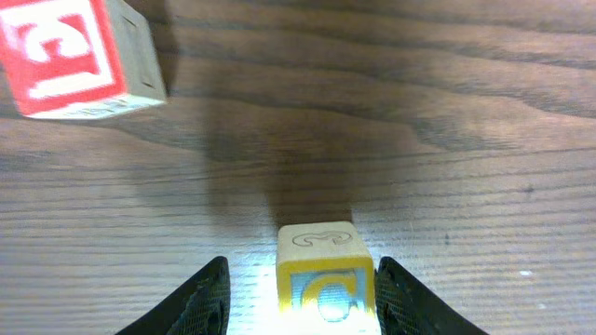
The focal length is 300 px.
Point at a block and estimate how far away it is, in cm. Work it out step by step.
Position in the image: (326, 266)
Endpoints: (278, 282), (373, 275)
Size in pixels = sqrt((373 - 278)^2 + (282 - 275)^2) = 95 px
Actual size: about 2.8 cm
Depth = focal length * actual size / size in pixels = 300 * 2.8 / 95 = 8.8 cm
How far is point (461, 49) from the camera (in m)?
0.111
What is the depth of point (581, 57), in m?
0.113
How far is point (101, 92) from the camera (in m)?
0.080
